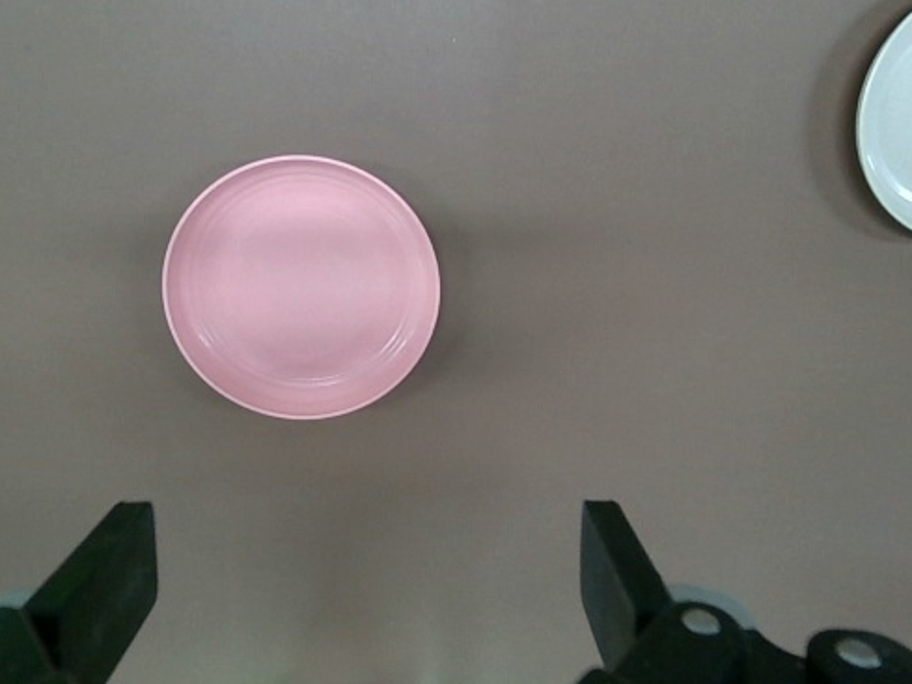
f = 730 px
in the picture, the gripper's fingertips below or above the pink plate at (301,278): below
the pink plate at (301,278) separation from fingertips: 387 millimeters
